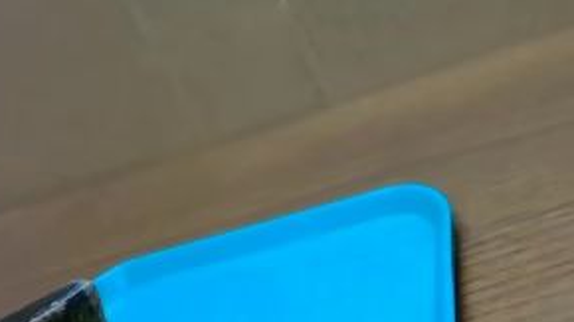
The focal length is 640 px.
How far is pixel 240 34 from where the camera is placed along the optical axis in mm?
647

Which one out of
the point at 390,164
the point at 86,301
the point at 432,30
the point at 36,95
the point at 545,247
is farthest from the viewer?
the point at 36,95

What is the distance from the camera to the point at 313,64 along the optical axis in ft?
2.12

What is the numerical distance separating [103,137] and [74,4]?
5.95 inches

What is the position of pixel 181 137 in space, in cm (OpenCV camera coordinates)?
(-11.0, -2.8, 72.7)

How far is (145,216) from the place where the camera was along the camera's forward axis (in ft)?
2.09

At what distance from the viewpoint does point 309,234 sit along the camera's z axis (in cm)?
46.9

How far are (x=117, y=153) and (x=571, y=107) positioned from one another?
19.56 inches

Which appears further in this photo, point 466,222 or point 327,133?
point 327,133

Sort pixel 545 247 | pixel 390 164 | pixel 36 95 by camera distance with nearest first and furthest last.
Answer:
pixel 545 247, pixel 390 164, pixel 36 95

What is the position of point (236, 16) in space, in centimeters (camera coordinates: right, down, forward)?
(-4.8, -14.2, 63.7)

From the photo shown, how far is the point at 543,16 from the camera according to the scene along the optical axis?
0.56m

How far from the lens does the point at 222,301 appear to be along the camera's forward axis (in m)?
0.46

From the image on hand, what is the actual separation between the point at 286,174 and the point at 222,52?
0.530 feet

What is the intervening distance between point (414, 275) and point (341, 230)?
0.09 m

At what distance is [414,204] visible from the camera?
43.2 centimetres

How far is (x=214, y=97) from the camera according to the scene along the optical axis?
0.69 m

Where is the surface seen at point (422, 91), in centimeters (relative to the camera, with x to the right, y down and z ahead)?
(12.7, -6.4, 59.1)

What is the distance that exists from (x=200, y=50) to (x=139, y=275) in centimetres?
24.2

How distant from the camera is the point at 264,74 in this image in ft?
2.18

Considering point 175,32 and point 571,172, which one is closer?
point 571,172

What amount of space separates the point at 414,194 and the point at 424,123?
124mm
